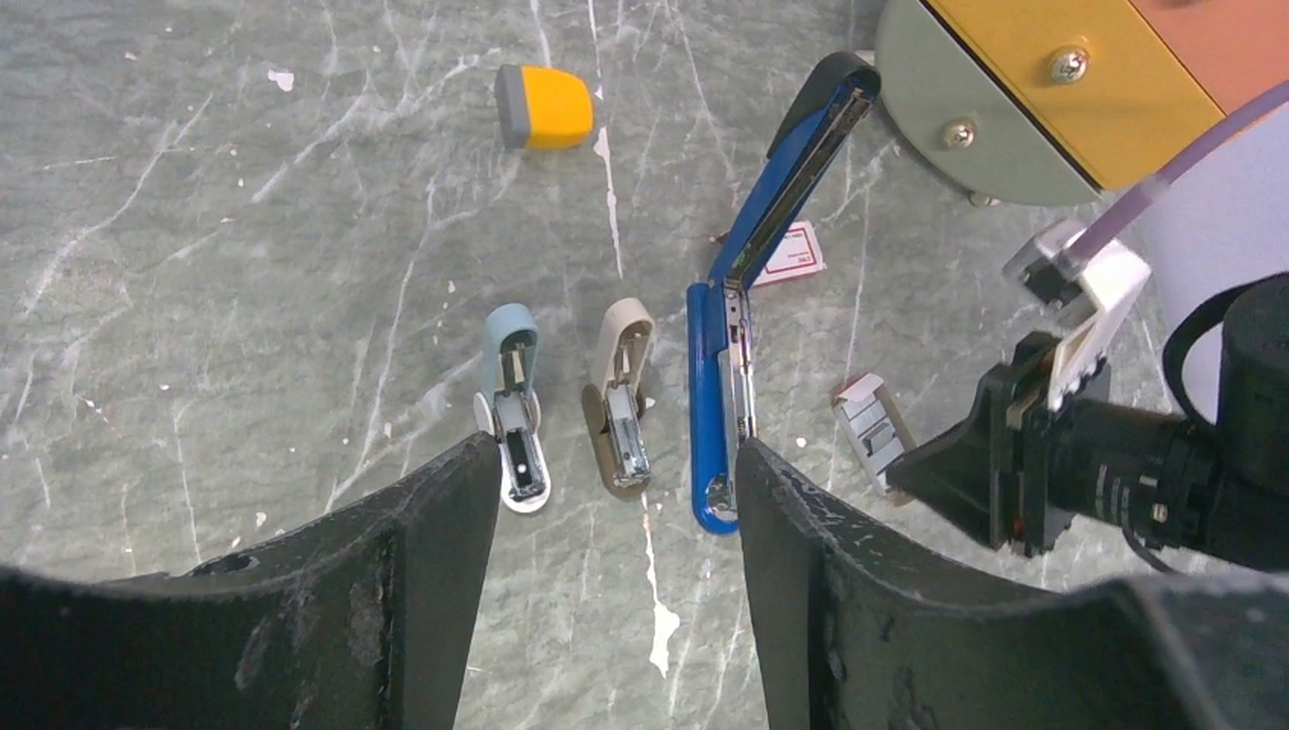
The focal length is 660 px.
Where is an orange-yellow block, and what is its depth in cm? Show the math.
Position in the image: (543, 95)
Edge pixels: (497, 106), (592, 106)
Size in pixels = 592 − 497 = 95 px
True size ≈ 5.5 cm
Distance = focal length × true size ÷ size in pixels = 660 × 5.5 ÷ 95 = 38.2 cm
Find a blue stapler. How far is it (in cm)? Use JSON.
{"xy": [835, 99], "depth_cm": 30.9}
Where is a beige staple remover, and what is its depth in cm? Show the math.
Position in the image: (610, 394)
Edge pixels: (582, 396), (643, 398)
Size in pixels = √((643 − 582)² + (398 − 396)²) = 61 px
True size ≈ 3.4 cm
Distance = focal length × true size ÷ size in pixels = 660 × 3.4 ÷ 61 = 36.8 cm
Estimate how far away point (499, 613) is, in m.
0.33
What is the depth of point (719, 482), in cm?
38.7
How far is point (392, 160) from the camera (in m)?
0.35
